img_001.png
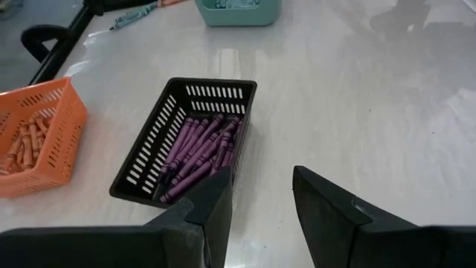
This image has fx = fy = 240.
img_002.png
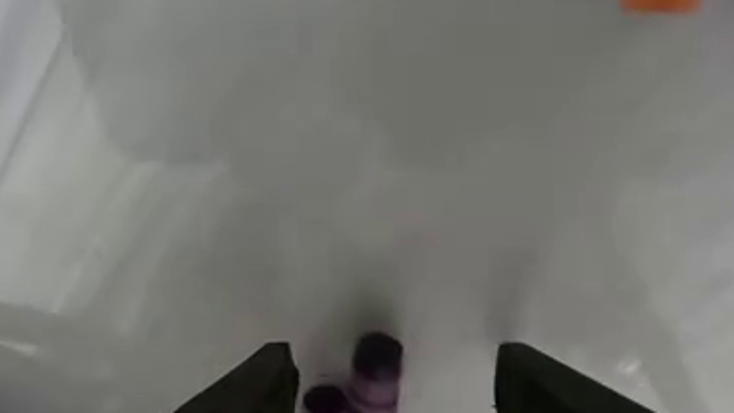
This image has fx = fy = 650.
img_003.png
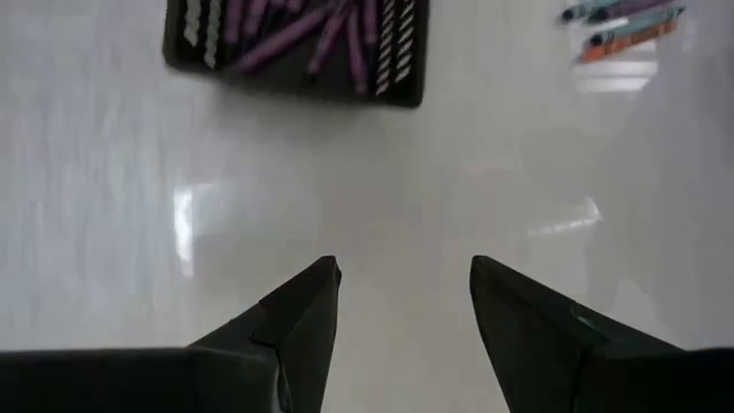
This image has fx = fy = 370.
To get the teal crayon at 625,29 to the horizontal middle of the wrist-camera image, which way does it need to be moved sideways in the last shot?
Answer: Left.
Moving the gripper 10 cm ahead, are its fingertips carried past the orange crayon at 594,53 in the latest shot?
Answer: No.
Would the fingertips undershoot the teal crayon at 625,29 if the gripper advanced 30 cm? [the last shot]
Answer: No.
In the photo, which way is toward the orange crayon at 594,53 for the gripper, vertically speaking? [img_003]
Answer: Up.
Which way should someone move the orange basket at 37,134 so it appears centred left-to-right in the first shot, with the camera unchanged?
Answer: Right.
